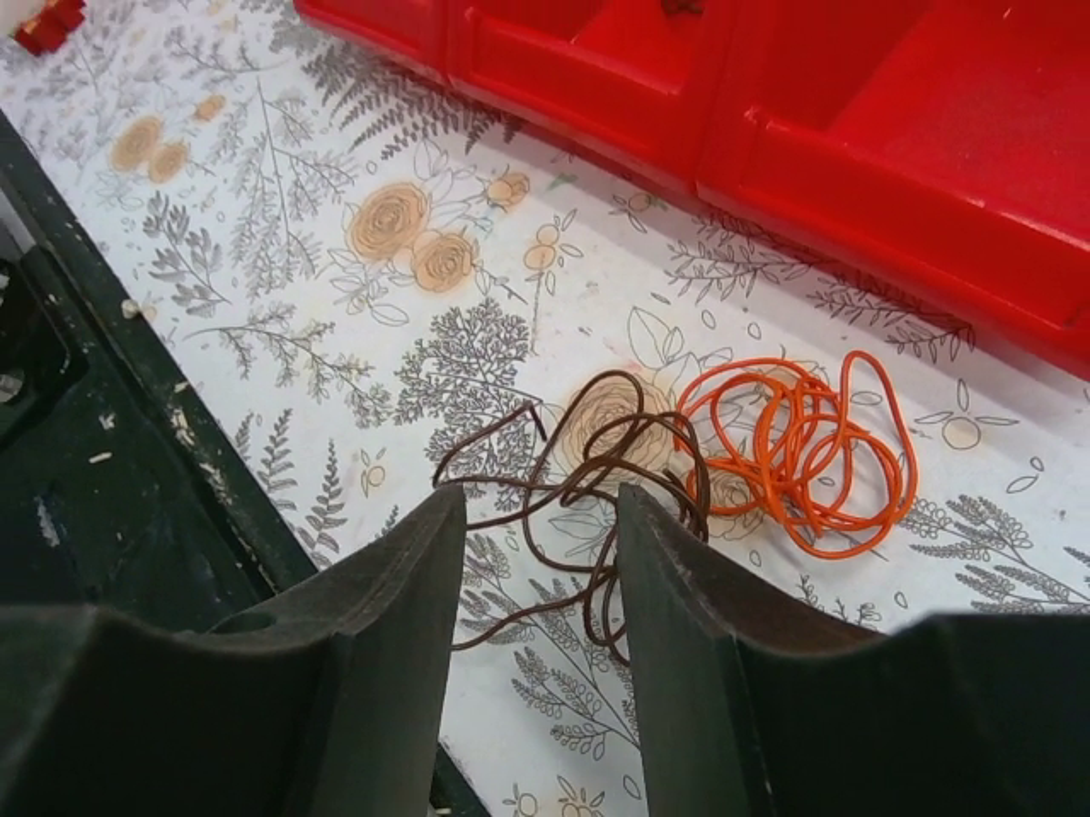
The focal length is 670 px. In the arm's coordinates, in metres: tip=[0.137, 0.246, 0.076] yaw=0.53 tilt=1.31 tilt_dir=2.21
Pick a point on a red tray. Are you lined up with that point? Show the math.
Red tray: at (906, 137)
Where the gripper would land if it went straight down: (617, 558)
Offset right in the picture ≈ 0.104 m
Offset up in the picture ≈ 0.127 m
Picture right, in the arm's axes = (cos(yaw), sin(yaw)) = (cos(0.53), sin(0.53)) = (0.863, 0.506)
Picture up, in the arm's axes = (-sin(yaw), cos(yaw)) = (-0.506, 0.863)
Move = offset right * picture right + offset up * picture up = 0.104 * (0.863, 0.506) + 0.127 * (-0.506, 0.863) = (0.025, 0.162) m
New position = tip + move = (0.137, 0.246) + (0.025, 0.162) = (0.162, 0.408) m
Length of the move = sqrt(0.025^2 + 0.162^2) = 0.164 m
Lined up (within 0.02 m)? 0.164 >= 0.02, so no
